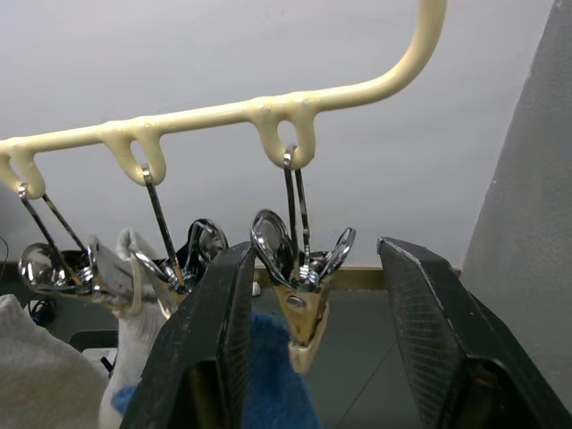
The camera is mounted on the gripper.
(1) Depth reading at the point at (x=223, y=320)?
Options: 10 cm | 7 cm
Solution: 7 cm
(2) Depth reading at the point at (x=257, y=19)?
Options: 70 cm | 26 cm | 42 cm | 16 cm
Solution: 70 cm
(3) Depth reading at the point at (x=357, y=101)?
Options: 13 cm | 3 cm | 6 cm | 2 cm
Solution: 13 cm
